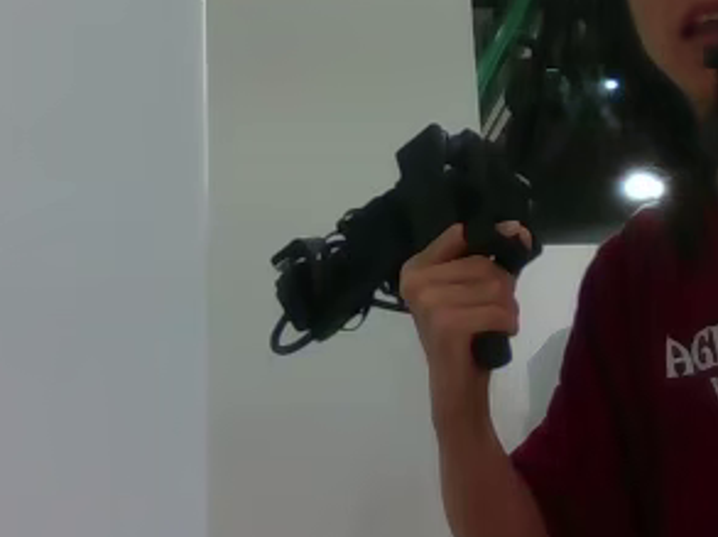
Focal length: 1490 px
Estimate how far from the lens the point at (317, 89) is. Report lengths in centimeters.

196.3 cm.

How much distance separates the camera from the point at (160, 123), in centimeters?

83.2 cm.

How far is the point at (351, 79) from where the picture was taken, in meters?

1.974 m.

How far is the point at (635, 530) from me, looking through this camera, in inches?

44.0 in.

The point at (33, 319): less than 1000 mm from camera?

Yes.

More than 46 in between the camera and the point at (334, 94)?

Yes.

